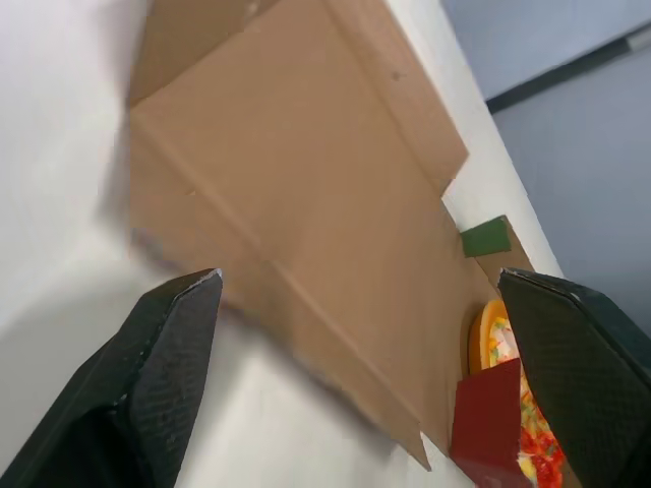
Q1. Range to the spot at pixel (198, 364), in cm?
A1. 8.3

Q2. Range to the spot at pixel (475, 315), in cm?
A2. 35.9

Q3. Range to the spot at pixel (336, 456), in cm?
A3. 18.0

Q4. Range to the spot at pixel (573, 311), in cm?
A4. 7.1

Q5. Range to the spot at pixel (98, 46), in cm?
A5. 13.8

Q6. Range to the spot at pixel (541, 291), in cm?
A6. 8.1

